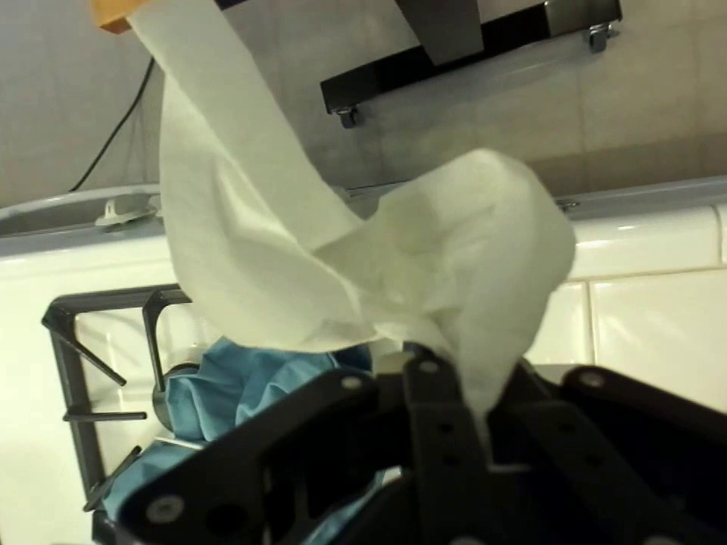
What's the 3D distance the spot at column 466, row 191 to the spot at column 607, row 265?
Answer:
about 11.8 in
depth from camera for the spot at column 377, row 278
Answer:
about 6.3 in
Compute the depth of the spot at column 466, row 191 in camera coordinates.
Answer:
about 6.1 in
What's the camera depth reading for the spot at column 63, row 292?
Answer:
about 21.5 in
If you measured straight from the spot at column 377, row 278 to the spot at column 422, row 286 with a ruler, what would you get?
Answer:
about 0.5 in
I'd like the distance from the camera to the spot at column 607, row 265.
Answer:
about 16.3 in
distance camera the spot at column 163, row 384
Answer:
about 20.3 in
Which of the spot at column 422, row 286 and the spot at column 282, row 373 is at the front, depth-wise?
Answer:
the spot at column 422, row 286
